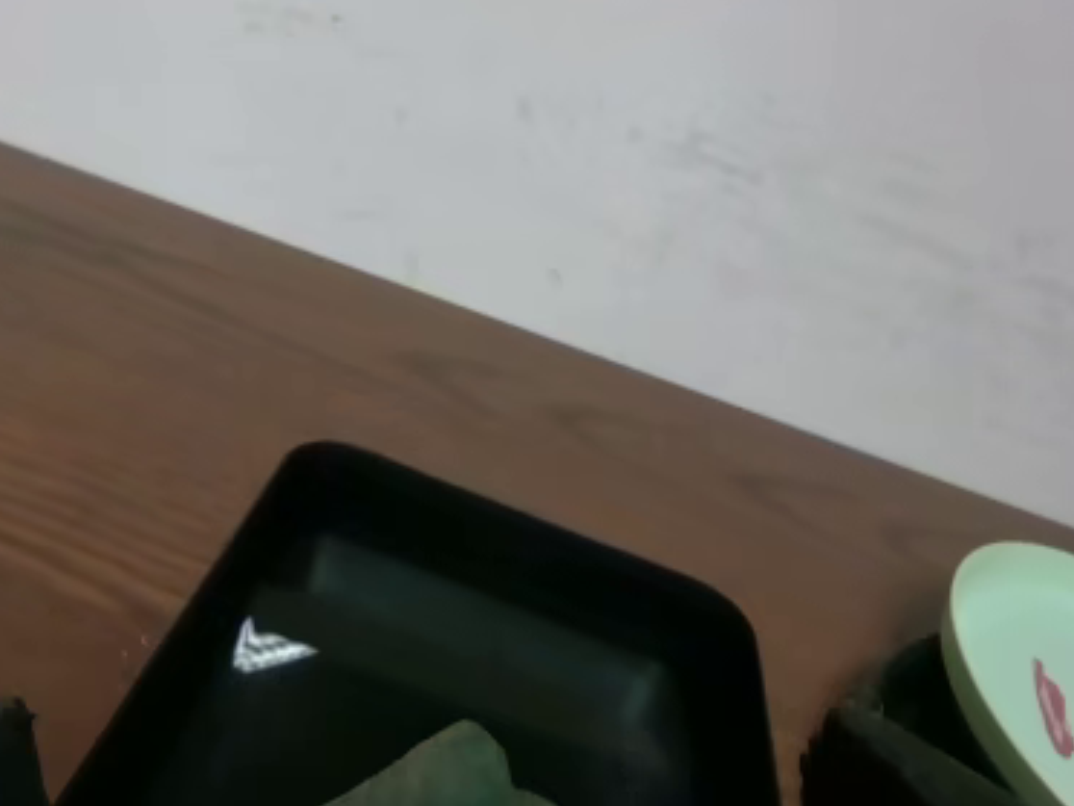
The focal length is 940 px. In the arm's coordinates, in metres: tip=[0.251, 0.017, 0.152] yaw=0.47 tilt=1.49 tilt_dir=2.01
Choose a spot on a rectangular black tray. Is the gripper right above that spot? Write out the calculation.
Rectangular black tray: at (472, 616)
Spot straight below the gripper: below the image
Gap right in the image ≈ 0.072 m
Gap up in the image ≈ 0.211 m
Image right, in the arm's axes = (cos(yaw), sin(yaw)) = (cos(0.47), sin(0.47)) = (0.892, 0.453)
Image up, in the arm's axes = (-sin(yaw), cos(yaw)) = (-0.453, 0.892)
Move = gap right × image right + gap up × image up = 0.072 × (0.892, 0.453) + 0.211 × (-0.453, 0.892) = (-0.031, 0.221) m
Goal = tip + move = (0.251, 0.017) + (-0.031, 0.221) = (0.220, 0.238) m
Length of the move = √((-0.031)² + 0.221²) = 0.223 m
Lined up (within 0.02 m)? 0.223 ≥ 0.02, so no
